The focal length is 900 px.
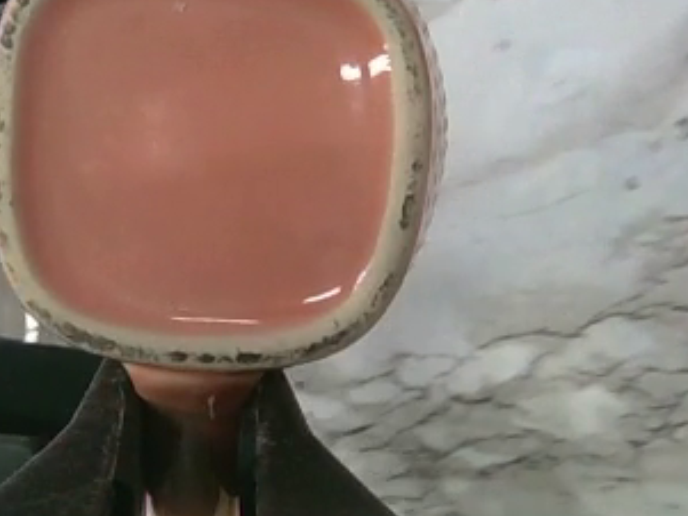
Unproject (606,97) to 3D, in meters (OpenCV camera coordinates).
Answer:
(0.091, -0.056, 0.324)

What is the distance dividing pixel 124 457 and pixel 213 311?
1.9 cm

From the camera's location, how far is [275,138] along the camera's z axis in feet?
0.317

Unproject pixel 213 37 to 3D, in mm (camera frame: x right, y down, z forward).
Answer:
(-14, -23, 94)

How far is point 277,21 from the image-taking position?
0.094m

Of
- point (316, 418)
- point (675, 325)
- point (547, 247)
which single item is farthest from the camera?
point (316, 418)

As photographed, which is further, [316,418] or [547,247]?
[316,418]

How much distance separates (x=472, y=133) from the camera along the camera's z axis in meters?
0.349

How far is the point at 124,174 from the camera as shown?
3.78 inches

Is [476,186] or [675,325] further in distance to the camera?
[476,186]

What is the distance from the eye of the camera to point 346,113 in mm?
97

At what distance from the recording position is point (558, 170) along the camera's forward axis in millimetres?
331

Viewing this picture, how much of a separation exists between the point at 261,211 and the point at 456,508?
0.860 feet

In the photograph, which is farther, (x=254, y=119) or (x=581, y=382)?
(x=581, y=382)

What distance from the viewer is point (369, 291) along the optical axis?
0.330 ft

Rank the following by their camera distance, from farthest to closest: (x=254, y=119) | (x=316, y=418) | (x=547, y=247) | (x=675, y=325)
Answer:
(x=316, y=418) > (x=547, y=247) > (x=675, y=325) > (x=254, y=119)

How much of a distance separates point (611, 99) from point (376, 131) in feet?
0.810

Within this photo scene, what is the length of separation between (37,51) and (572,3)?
277mm

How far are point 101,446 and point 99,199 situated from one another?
28 millimetres

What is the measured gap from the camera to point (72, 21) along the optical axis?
9.3 cm

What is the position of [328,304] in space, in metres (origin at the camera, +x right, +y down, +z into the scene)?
(-0.002, 0.005, 0.101)

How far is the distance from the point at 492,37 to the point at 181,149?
0.897 feet

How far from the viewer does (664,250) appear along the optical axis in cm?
30.9
